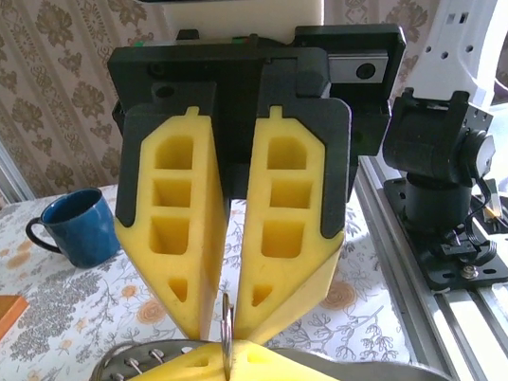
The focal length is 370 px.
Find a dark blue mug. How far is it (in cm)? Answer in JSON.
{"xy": [79, 220], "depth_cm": 47.6}
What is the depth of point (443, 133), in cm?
32.1
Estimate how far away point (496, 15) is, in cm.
29.9
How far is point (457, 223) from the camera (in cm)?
38.2
